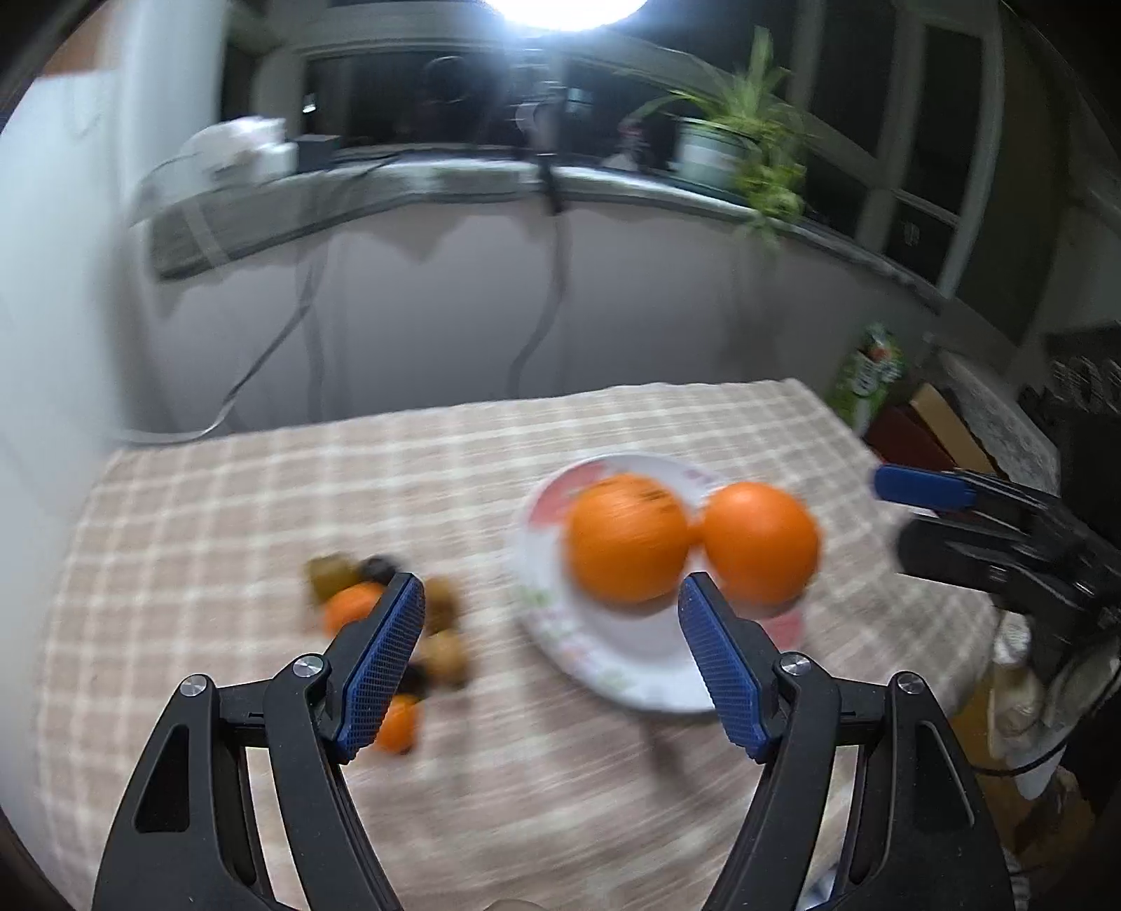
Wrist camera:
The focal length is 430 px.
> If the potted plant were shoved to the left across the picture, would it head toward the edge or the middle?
the middle
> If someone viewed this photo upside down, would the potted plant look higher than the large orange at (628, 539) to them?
no
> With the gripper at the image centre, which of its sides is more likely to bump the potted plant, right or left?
right
